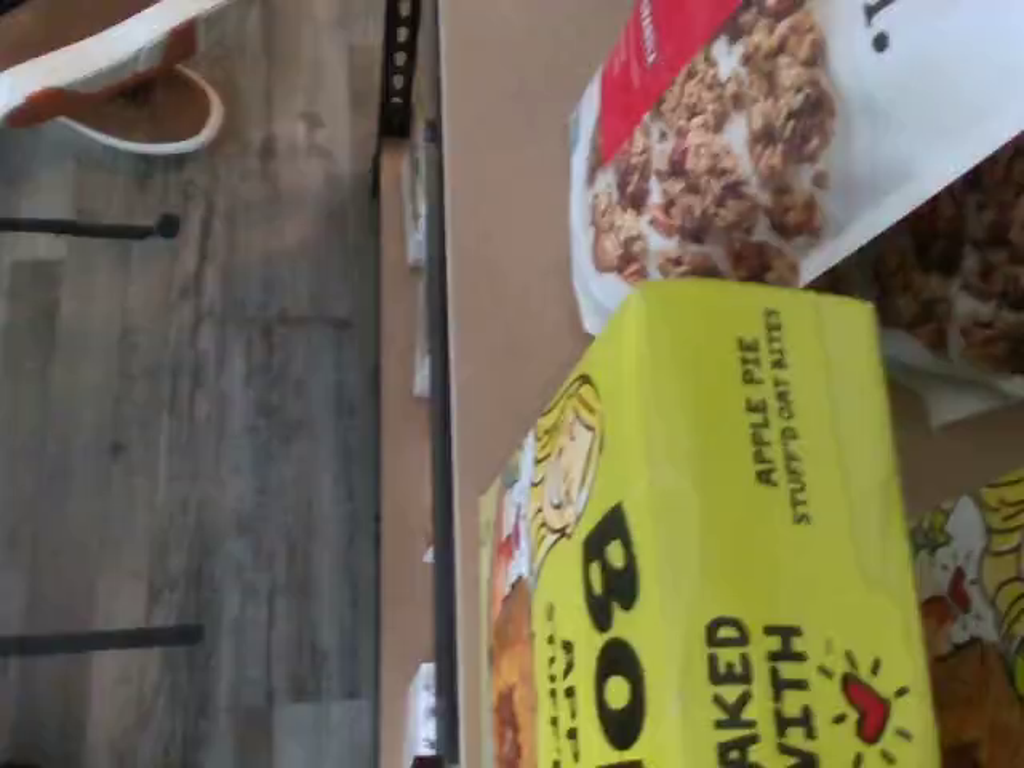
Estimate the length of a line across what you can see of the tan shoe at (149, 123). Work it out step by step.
Real size ~ 14.6 cm
Opposite edges: (102, 143), (219, 95)
Size in the image = sqrt((219 - 102)**2 + (143 - 95)**2) = 126 px
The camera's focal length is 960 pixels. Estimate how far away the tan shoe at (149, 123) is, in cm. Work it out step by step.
Depth = focal length * real size / size in the image = 960 * 14.6 / 126 = 111.2 cm
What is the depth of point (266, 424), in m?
1.071
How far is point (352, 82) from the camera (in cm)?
127.1
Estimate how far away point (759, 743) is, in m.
0.147
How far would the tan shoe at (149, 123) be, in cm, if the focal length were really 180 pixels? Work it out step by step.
Depth = focal length * real size / size in the image = 180 * 14.6 / 126 = 20.9 cm
